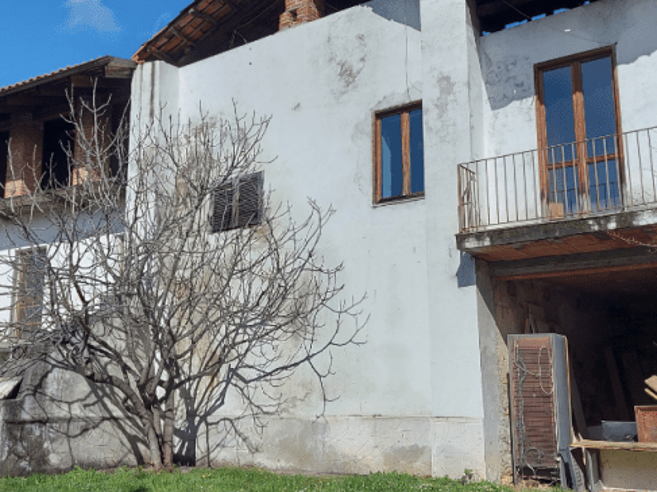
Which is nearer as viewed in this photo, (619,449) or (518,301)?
(619,449)

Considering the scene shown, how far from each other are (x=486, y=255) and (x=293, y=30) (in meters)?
5.56

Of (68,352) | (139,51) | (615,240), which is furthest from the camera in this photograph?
(139,51)

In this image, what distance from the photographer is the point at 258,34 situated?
15145mm

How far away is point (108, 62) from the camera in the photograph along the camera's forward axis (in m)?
14.1

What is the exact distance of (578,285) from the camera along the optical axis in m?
12.8

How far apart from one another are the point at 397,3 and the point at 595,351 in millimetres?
7585

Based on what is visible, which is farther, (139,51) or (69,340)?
(139,51)

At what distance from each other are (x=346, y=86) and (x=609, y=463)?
6968mm

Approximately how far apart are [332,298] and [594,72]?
5.09m

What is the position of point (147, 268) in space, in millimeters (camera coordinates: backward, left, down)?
(-11105, 2738, 348)

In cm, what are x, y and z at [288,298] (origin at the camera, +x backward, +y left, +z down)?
(-1190, 66, 86)

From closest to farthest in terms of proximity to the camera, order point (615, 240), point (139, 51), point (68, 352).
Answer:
point (615, 240) → point (68, 352) → point (139, 51)

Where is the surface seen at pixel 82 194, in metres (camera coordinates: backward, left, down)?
(-11.69, 3.91, -0.81)

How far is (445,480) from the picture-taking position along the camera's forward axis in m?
9.50

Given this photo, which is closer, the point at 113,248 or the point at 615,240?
the point at 615,240

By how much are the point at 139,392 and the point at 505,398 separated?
551 cm

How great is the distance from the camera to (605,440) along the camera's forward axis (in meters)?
10.2

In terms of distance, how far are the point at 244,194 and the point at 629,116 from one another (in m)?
6.37

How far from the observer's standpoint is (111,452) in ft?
39.0

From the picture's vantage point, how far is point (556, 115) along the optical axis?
10608 mm

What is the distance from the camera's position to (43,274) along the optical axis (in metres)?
10.3

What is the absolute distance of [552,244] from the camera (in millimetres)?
9556
